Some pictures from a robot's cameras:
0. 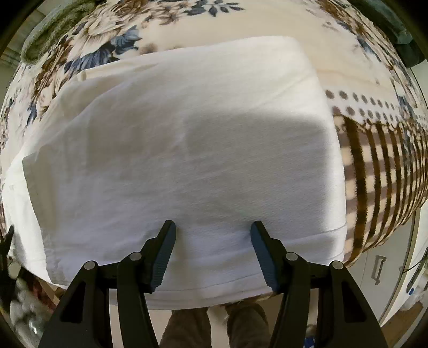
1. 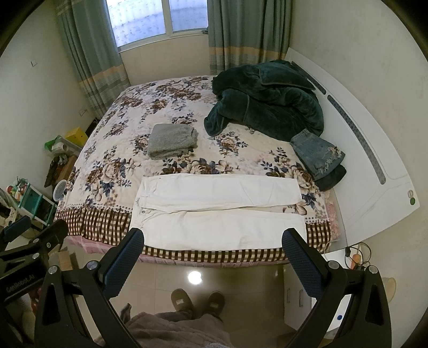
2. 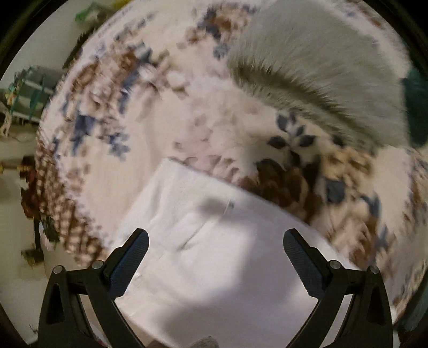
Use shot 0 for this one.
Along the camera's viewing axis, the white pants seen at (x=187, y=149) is 4.6 inches out.
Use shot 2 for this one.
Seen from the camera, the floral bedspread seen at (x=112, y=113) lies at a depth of 8.6 inches.
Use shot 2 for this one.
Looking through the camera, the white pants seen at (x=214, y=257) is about 7.4 inches away.
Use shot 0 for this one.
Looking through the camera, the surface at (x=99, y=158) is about 5.1 inches away.
